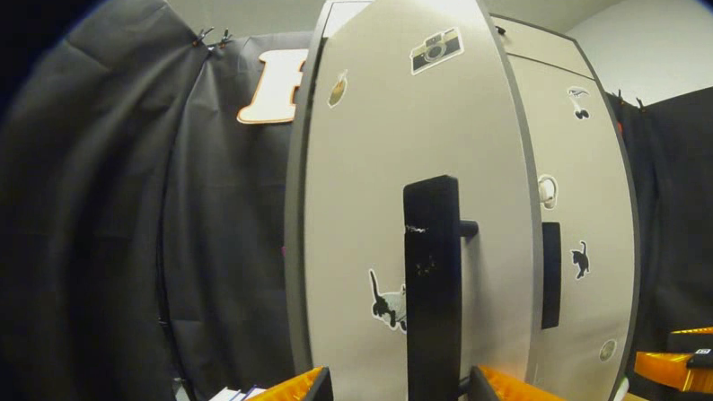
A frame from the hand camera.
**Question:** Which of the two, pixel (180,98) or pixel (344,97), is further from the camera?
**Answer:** pixel (180,98)

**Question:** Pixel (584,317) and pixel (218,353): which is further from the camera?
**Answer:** pixel (218,353)

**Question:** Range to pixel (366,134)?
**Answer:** 9.5 inches

